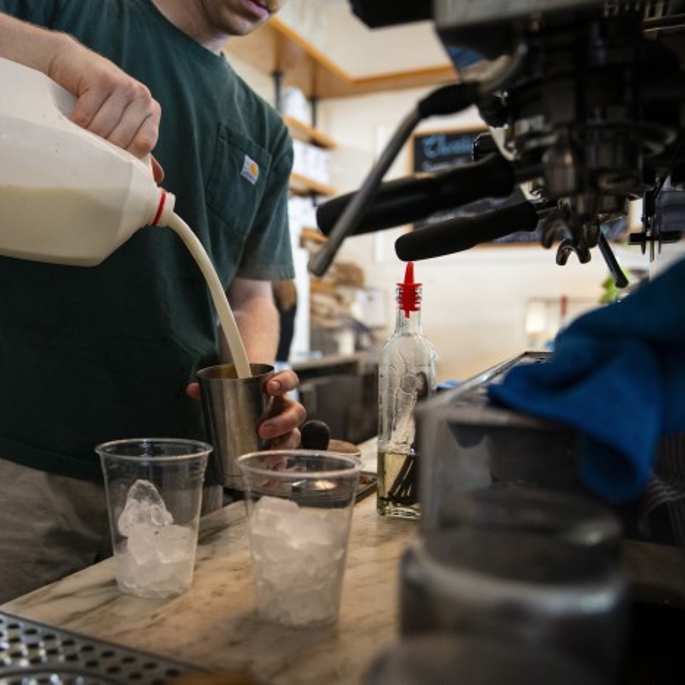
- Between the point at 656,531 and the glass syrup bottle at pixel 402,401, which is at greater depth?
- It's the glass syrup bottle at pixel 402,401.
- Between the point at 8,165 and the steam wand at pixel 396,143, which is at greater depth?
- It's the point at 8,165.
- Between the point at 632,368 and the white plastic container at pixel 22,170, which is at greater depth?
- It's the white plastic container at pixel 22,170.
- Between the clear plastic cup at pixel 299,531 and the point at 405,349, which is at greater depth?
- It's the point at 405,349.
